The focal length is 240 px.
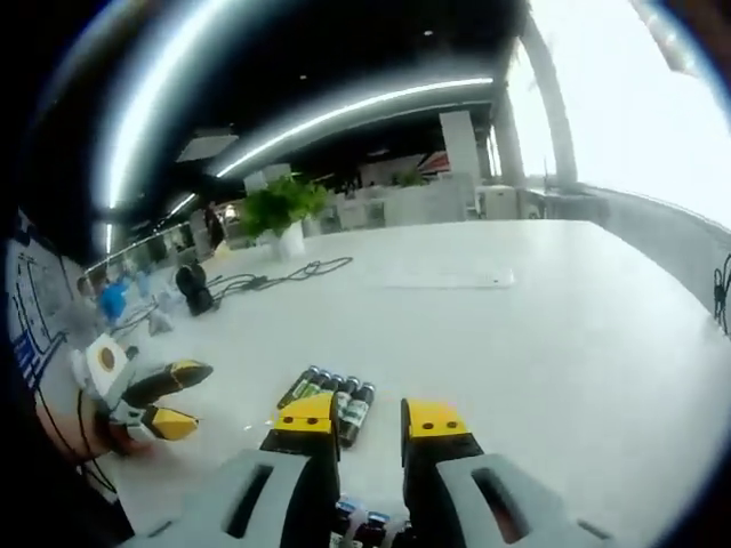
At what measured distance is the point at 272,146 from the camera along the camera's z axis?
143.77 inches

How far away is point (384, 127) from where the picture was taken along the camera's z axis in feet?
12.80

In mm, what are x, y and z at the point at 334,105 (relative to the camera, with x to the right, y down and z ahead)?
(-706, -2746, 3033)

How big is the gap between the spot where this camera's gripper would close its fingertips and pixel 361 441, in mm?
101

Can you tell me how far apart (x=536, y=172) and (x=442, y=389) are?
314.9 centimetres

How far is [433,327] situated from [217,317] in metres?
0.48

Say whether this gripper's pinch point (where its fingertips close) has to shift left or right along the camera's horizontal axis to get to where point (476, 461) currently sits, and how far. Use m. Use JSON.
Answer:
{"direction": "right", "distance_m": 0.018}

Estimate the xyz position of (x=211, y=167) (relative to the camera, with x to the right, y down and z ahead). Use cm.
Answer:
(-329.5, -223.1, 354.6)

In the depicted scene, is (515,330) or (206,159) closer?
(515,330)

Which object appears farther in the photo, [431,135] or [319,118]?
[431,135]

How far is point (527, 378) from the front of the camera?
0.20 metres

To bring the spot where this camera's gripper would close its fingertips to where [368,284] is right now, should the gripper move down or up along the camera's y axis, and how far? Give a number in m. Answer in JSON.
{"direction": "up", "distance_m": 0.046}

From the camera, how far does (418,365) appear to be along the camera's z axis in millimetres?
255

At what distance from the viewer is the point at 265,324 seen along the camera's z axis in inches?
16.11

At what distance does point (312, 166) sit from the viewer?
15.014ft

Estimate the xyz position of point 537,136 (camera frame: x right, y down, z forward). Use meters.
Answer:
(1.806, -1.643, 1.957)

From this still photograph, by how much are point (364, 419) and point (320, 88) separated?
12.307 ft

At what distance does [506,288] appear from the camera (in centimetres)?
36.7

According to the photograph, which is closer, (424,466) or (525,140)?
(424,466)

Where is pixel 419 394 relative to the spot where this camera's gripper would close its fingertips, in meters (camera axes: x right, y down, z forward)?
(0.028, 0.056, 0.088)

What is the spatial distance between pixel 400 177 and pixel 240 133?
3.18 metres

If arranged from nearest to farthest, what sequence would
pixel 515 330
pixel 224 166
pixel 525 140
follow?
1. pixel 515 330
2. pixel 525 140
3. pixel 224 166

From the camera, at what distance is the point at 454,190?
1.25 metres

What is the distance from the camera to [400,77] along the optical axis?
8.426 ft

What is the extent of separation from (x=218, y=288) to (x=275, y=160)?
447.4 cm

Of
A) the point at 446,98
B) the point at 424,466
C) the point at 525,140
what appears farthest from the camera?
the point at 446,98

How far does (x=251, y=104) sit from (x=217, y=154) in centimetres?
143.8
